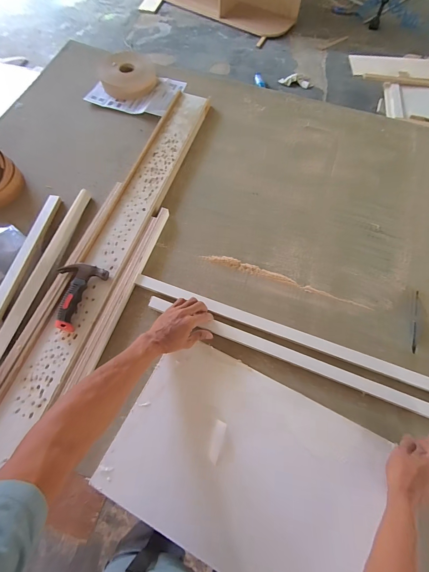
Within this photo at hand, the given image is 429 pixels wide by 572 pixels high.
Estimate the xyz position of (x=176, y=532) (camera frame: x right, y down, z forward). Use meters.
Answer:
(-0.067, 0.437, 0.490)

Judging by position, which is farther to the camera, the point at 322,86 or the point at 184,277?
the point at 322,86

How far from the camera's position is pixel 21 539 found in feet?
0.759

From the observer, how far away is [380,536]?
40.7cm

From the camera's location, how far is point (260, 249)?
71.7cm

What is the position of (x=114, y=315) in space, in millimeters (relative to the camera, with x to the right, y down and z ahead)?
(-229, 67, 628)

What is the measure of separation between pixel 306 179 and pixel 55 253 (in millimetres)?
713

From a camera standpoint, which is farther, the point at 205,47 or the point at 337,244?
the point at 205,47

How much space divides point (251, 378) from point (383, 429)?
287 millimetres

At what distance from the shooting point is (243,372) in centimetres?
58.6

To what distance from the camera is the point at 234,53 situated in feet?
7.007

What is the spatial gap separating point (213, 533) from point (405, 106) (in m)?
2.310

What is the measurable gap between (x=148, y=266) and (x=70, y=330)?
9.06 inches

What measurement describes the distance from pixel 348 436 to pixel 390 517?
5.39 inches

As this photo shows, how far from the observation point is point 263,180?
0.795 metres

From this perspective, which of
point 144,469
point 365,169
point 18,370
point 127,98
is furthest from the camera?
point 127,98

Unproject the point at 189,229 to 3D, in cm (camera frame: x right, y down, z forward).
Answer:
(-6.6, -15.1, 73.3)

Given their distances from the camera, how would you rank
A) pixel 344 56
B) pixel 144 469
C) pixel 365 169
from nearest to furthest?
pixel 144 469 < pixel 365 169 < pixel 344 56

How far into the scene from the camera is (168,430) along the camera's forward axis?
0.550m

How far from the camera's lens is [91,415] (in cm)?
37.7

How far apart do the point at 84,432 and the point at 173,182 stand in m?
0.647

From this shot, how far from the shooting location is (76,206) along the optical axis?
2.422 ft
